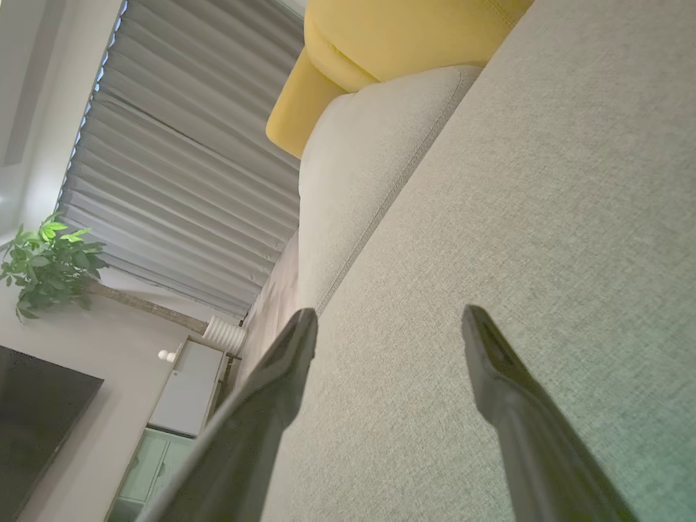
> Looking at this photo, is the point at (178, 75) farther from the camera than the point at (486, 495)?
Yes.
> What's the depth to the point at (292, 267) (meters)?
Roughly 3.04 m.
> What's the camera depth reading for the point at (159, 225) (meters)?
Roughly 3.80 m.
